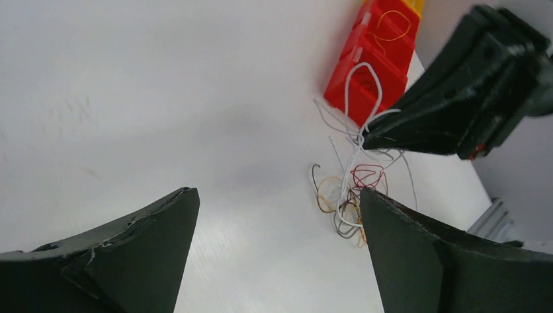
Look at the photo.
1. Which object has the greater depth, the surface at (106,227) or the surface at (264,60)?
the surface at (264,60)
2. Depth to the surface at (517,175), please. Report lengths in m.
0.748m
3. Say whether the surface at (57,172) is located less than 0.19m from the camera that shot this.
nope
